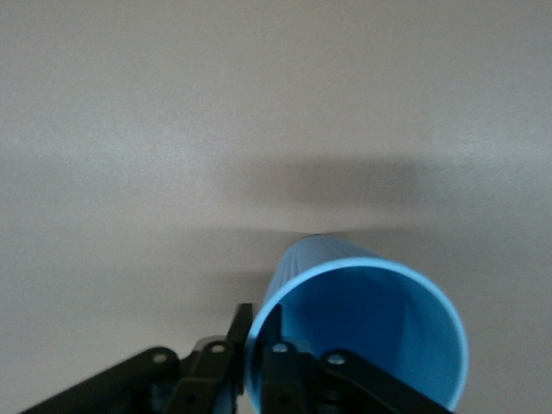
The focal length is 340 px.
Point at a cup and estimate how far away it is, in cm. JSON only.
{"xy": [351, 299], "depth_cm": 21.4}
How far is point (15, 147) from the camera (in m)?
0.206
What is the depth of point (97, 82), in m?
0.201
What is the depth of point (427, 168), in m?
0.210
